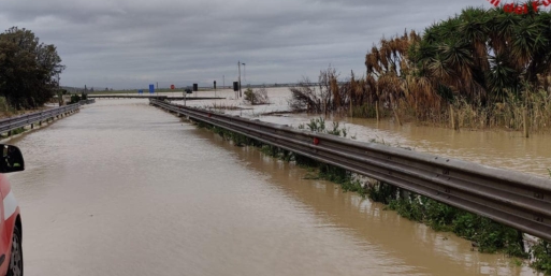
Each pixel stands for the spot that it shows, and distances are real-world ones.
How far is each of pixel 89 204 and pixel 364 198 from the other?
4.21 m

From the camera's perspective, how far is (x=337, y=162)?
1120 centimetres

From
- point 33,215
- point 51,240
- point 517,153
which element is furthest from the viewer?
point 517,153

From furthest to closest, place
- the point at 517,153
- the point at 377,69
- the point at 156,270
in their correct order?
the point at 377,69 → the point at 517,153 → the point at 156,270

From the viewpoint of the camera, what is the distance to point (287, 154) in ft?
49.4

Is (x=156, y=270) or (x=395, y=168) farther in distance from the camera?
(x=395, y=168)

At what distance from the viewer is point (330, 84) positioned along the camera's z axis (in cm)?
3544

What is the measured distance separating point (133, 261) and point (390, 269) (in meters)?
2.53

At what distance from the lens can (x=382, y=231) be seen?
769cm

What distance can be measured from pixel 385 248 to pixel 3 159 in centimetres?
406

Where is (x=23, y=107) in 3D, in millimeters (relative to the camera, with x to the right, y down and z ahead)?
(-21348, -2560, 51936)

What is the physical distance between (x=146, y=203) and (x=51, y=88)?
5104cm

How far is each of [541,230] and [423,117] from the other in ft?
71.4

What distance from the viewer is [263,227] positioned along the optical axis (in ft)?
25.9

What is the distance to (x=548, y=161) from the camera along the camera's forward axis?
1383cm

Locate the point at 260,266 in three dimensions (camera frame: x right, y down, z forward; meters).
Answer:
(-0.15, 1.25, 6.08)

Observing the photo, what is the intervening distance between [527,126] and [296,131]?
422 inches

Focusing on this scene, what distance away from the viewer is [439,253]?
662 cm

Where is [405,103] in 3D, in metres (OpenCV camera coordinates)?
(5.83, -1.54, 28.97)

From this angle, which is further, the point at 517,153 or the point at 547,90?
the point at 547,90

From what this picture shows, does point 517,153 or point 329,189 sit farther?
point 517,153

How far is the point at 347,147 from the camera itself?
35.7 feet

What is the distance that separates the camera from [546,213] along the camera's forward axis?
5615mm
